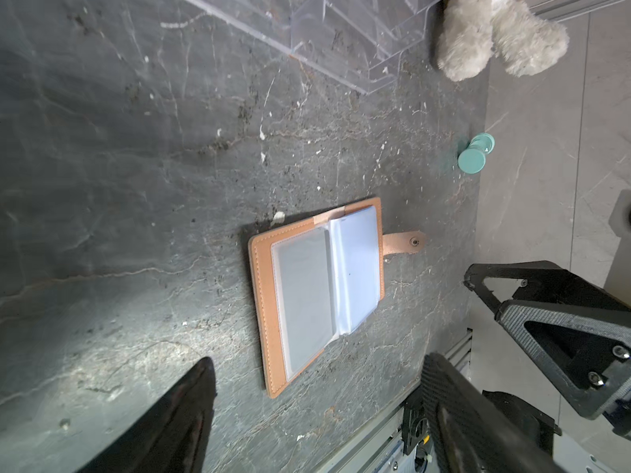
Q: Give me the range from the camera to the spot at pixel [71, 94]. Measure in meters. Reply in plain English.
A: It's roughly 0.101 metres from the lens.
Q: What is the distance between the spot at pixel [71, 94] and the spot at pixel [482, 367], measured point to point in meters? Reply in plain English.
A: Roughly 0.869 metres in a straight line.
Q: How far from the camera would you say the spot at pixel [571, 246] is in meters? Reply in plain English.
A: It's about 0.569 metres away.
Q: Depth reading at the spot at pixel [482, 367] in meters? Reply in plain English.
A: It's about 0.688 metres away.
Q: Determine the distance from the spot at pixel [620, 230] to the spot at pixel [344, 453]. Measure in meters. Reply in plain English.
A: About 0.290 metres apart.
Q: How far from the camera would you say the spot at pixel [344, 453] is in meters? Reply in plain English.
A: The spot at pixel [344, 453] sits about 0.268 metres away.
